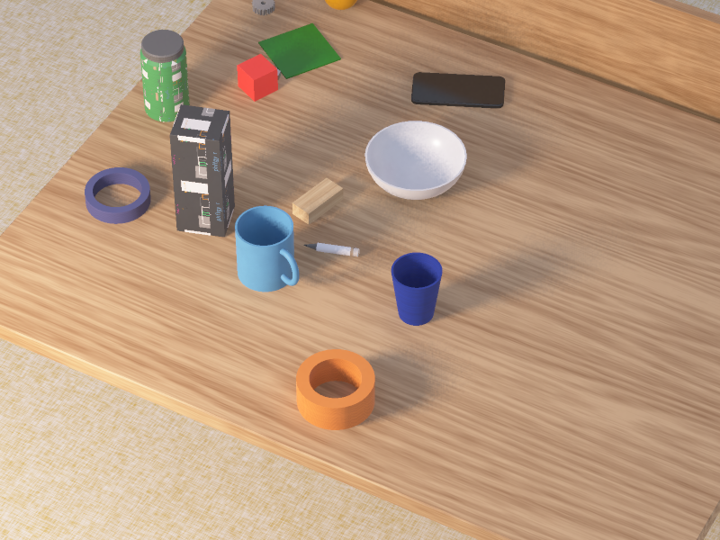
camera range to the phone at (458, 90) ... 4.36 m
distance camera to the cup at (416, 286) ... 4.02 m
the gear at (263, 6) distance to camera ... 4.50 m
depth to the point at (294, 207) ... 4.16 m
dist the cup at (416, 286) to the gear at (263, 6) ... 0.71 m
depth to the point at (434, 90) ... 4.36 m
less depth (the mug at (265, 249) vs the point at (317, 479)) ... the mug at (265, 249)
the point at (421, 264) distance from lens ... 4.00 m
